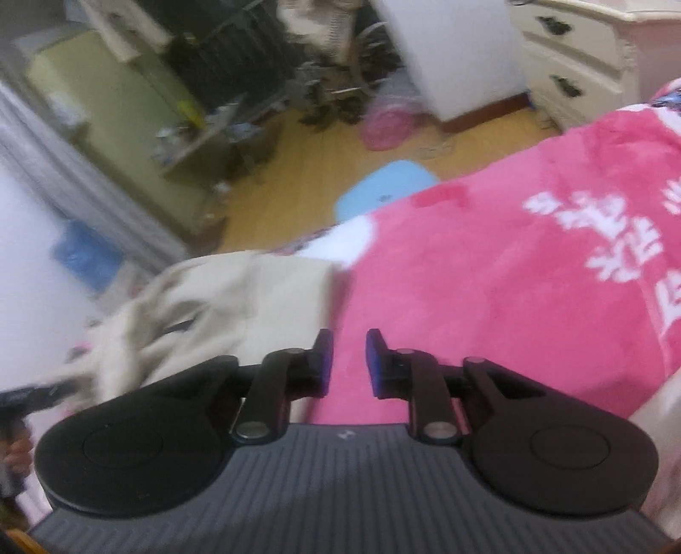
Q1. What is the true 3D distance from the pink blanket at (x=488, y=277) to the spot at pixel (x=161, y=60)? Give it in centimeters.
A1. 316.7 cm

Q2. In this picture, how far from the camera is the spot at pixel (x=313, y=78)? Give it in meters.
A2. 1.458 m

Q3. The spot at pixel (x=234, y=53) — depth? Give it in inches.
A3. 87.1 in

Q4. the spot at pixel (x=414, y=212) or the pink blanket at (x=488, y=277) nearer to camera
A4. the pink blanket at (x=488, y=277)

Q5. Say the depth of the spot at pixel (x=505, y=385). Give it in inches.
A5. 3.0 in

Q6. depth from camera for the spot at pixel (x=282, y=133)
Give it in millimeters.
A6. 2108 mm

